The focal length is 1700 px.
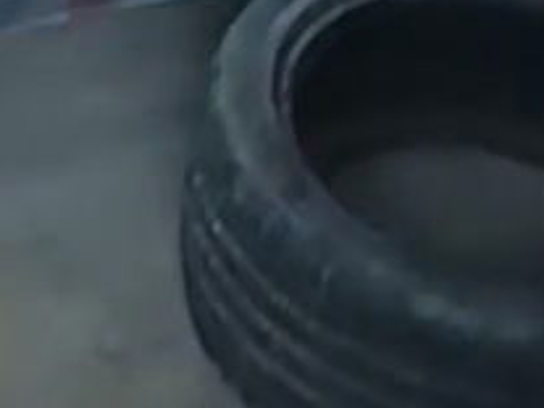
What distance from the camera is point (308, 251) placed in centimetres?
136.8

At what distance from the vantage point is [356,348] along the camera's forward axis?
4.676 feet

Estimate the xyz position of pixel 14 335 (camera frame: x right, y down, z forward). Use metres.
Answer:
(-0.232, 0.119, 1.569)

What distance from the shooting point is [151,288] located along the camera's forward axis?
5.021 ft

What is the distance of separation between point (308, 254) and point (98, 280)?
0.868 ft

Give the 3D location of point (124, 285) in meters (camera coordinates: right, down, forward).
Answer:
(-0.131, 0.073, 1.541)

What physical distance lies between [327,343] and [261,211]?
0.476 feet

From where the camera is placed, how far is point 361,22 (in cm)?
166.0

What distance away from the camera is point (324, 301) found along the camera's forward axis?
1.396 m

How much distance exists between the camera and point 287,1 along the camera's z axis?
5.231ft

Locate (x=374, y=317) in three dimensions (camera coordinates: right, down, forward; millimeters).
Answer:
(84, 93, 1392)

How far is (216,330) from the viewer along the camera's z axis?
4.967 ft

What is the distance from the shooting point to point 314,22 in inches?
62.78

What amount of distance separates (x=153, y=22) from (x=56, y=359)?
349 millimetres

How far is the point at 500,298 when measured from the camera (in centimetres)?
137.8
